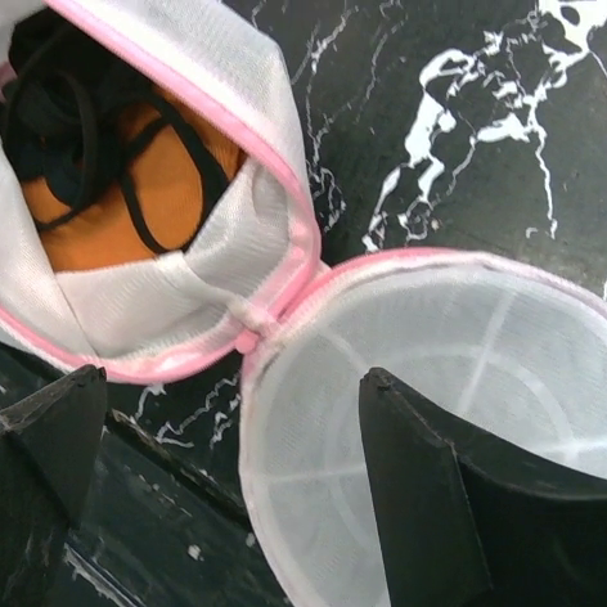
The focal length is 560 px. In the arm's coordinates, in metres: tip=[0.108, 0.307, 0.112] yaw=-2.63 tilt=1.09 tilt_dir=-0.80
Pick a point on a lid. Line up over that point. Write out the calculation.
Lid: pixel (497, 337)
Spot straight below the gripper: (324, 387)
Gap right in the image ≈ 0.064 m
Gap up in the image ≈ 0.017 m
Image right, in the arm's axes = (cos(yaw), sin(yaw)) = (cos(-2.63), sin(-2.63)) = (-0.872, -0.490)
Image up, in the arm's axes = (-sin(yaw), cos(yaw)) = (0.490, -0.872)
Move = gap right · image right + gap up · image up = 0.064 · (-0.872, -0.490) + 0.017 · (0.490, -0.872) = (-0.047, -0.046) m
New position = tip + move = (0.108, 0.307) + (-0.047, -0.046) = (0.061, 0.261) m
Length of the move = √((-0.047)² + (-0.046)²) = 0.066 m
Lined up before the move (within 0.02 m)? 0.066 ≥ 0.02, so no
